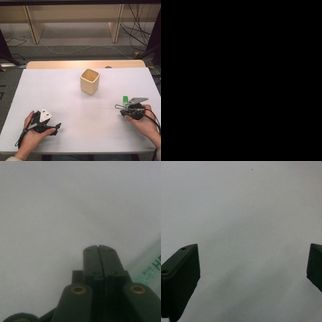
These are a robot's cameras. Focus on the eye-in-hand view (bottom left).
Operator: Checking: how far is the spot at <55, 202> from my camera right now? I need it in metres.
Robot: 0.152 metres
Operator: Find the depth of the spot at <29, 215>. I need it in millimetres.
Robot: 147 millimetres
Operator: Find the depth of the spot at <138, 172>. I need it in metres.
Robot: 0.165 metres
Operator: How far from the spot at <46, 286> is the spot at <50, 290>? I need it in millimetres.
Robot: 4 millimetres
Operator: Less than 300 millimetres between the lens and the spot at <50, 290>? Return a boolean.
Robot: true
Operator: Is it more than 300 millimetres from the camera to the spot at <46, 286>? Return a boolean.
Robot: false
